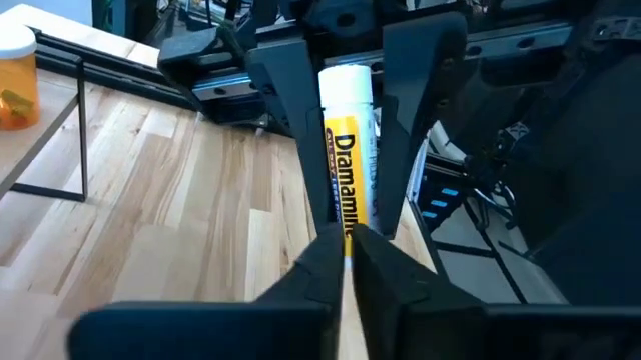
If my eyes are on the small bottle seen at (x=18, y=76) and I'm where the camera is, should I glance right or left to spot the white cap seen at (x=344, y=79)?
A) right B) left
A

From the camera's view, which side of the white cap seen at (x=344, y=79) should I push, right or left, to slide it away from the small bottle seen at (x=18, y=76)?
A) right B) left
B

